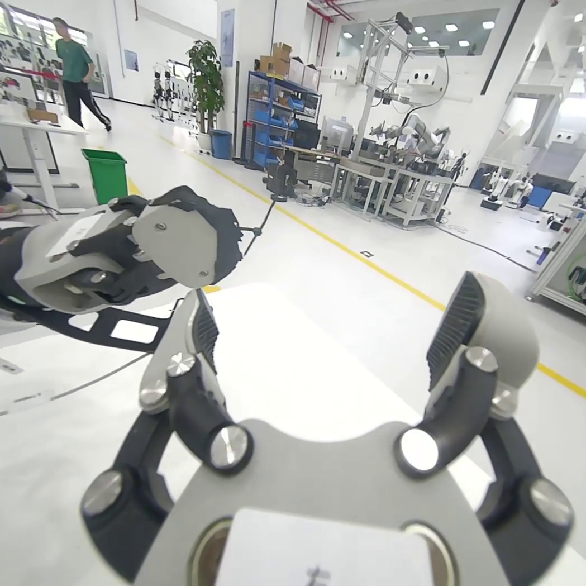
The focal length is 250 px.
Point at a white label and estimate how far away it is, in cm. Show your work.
Location: (82, 226)
Opposite edges: (54, 255), (95, 214)
Apparent size = √((95 - 54)² + (255 - 214)²) = 58 px
Real size ≈ 3.6 cm
Distance = focal length × real size / apparent size = 250 × 3.6 / 58 = 15.5 cm
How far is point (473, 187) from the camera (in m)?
6.19
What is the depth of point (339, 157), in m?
4.00
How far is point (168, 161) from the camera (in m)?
3.87
